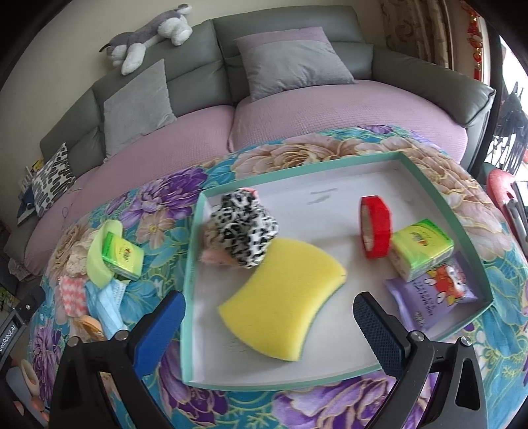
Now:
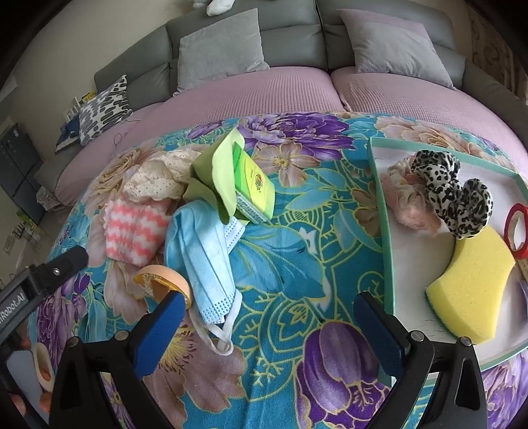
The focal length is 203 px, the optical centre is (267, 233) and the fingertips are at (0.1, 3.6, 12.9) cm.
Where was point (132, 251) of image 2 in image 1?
[77, 309]
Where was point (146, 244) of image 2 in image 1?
[83, 303]
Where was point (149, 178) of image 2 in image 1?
[79, 258]
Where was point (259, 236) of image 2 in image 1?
[135, 289]
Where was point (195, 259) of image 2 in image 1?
[99, 310]
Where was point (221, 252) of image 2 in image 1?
[110, 304]
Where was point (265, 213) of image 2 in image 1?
[134, 274]
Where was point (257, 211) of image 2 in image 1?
[129, 273]
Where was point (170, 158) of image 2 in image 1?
[86, 243]
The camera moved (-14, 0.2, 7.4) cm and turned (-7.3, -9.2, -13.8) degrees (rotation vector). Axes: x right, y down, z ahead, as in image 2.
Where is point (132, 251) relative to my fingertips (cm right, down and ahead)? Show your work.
In image 1: (77, 309)
Lens distortion: too large to triangulate
Estimated depth ≈ 16.9 cm
Right of the camera ≈ -13.4 cm
Down from the camera ≈ 1.9 cm
Offset = (right, down, depth) - fingertips = (-13.4, 1.9, 16.9) - (0.1, 3.6, 12.9) = (-13.5, -1.7, 4.0) cm
Between the fingers? no
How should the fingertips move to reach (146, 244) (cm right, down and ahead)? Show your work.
In image 1: (83, 303)
Lens distortion: too large to triangulate
Estimated depth ≈ 17.5 cm
Right of the camera ≈ -12.0 cm
Down from the camera ≈ 1.1 cm
Offset = (right, down, depth) - fingertips = (-12.0, 1.1, 17.5) - (0.1, 3.6, 12.9) = (-12.1, -2.5, 4.6) cm
Between the fingers? no
